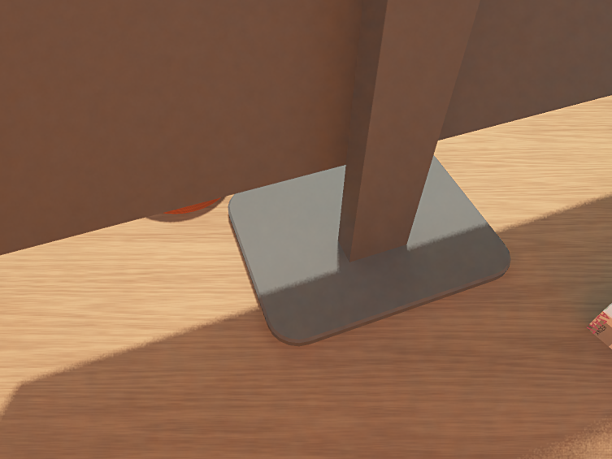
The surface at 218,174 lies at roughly 30.6 cm from the camera.
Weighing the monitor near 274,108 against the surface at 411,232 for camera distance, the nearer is the monitor near 274,108.
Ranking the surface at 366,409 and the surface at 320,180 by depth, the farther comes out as the surface at 320,180.
